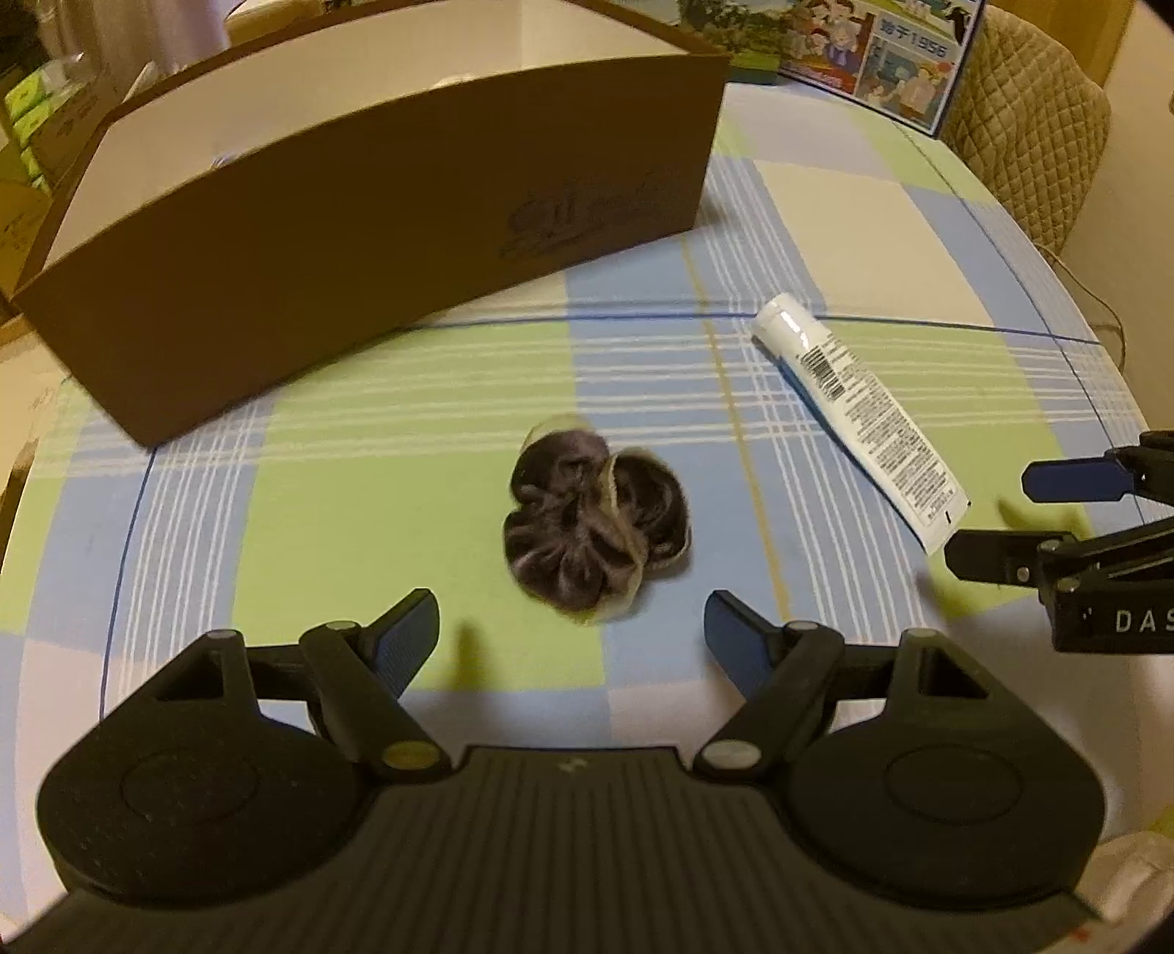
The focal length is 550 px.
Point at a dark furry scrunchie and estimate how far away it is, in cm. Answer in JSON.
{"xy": [596, 518], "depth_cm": 17.0}
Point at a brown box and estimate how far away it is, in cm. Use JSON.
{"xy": [320, 187], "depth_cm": 17.4}
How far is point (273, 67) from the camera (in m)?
0.274
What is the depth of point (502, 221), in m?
0.237
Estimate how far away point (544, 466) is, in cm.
17.9
